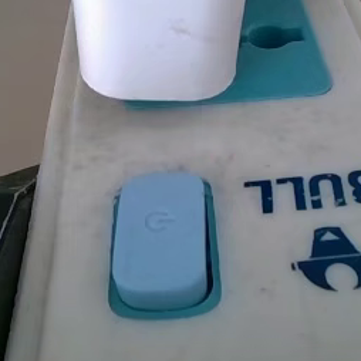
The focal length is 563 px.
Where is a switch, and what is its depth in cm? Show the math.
Location: (156, 242)
Opposite edges: (161, 172), (161, 312)
Size in the image = 312 - 172 = 140 px
True size: about 1.8 cm
Distance = focal length * true size / size in the image = 563 * 1.8 / 140 = 7.2 cm
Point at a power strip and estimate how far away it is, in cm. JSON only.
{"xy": [306, 218], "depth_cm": 7.3}
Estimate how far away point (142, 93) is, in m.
0.082
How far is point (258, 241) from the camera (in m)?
0.071
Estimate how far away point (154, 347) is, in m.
0.063
